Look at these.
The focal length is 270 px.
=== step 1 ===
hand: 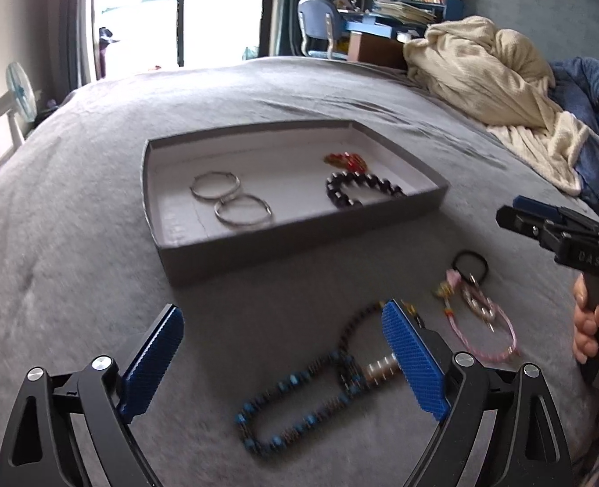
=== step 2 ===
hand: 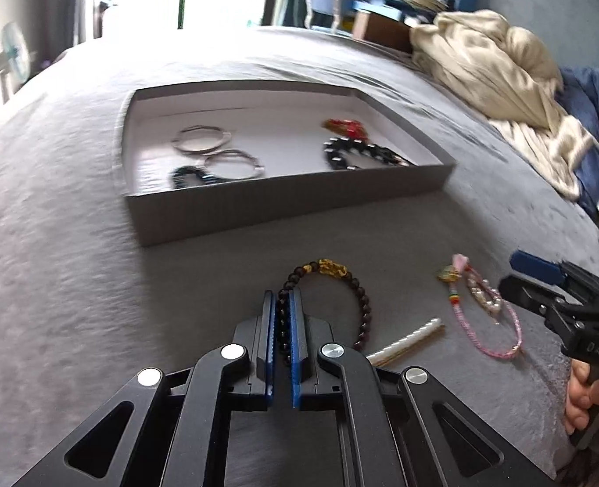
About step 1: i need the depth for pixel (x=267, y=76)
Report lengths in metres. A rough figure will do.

0.72 metres.

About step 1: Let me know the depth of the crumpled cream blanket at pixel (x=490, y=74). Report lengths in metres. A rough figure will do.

0.65 metres.

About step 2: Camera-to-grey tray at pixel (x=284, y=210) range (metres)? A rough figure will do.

0.16 metres.

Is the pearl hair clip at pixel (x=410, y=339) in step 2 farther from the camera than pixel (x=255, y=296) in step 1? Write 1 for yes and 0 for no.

0

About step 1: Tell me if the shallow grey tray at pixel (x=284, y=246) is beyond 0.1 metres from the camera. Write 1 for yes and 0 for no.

1

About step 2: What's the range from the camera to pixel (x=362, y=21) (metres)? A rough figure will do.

0.90 metres.

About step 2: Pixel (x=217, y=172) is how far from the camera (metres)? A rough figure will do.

0.19 metres.

